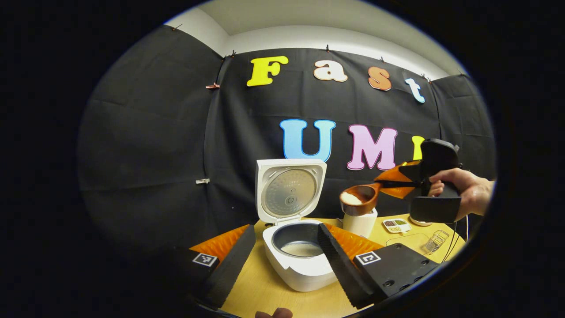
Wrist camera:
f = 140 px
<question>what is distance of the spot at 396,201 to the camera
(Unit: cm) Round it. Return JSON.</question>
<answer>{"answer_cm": 71}</answer>
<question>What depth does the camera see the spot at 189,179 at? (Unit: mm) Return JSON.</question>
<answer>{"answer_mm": 708}</answer>
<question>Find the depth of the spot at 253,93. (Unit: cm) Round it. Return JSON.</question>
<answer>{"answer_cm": 83}</answer>
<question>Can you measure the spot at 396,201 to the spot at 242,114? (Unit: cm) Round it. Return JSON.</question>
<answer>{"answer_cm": 124}</answer>
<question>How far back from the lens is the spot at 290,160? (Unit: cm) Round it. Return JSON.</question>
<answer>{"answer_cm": 41}</answer>
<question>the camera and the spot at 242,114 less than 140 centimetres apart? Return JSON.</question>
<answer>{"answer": true}</answer>
